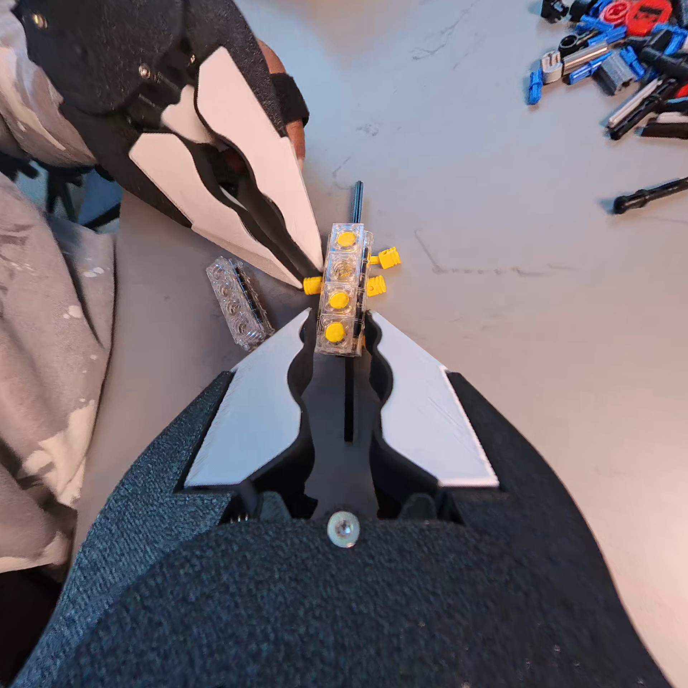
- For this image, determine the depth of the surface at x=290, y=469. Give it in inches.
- 2.7 in
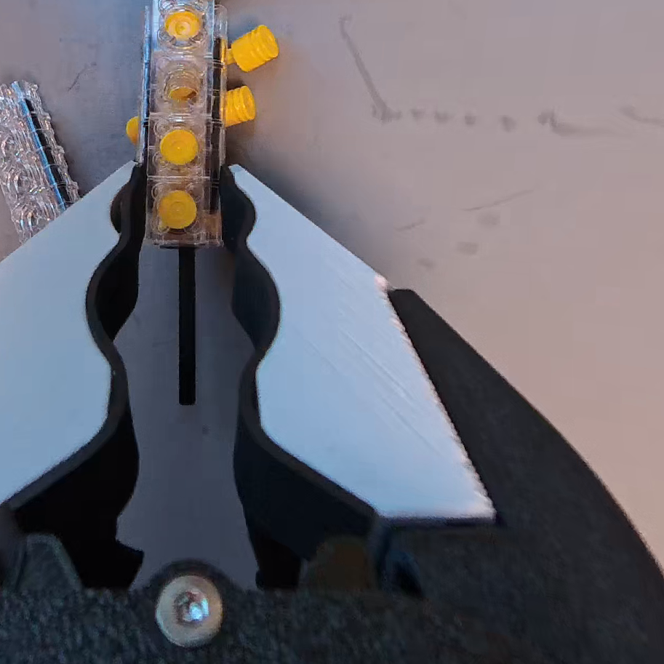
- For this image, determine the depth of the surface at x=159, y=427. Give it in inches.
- 7.3 in
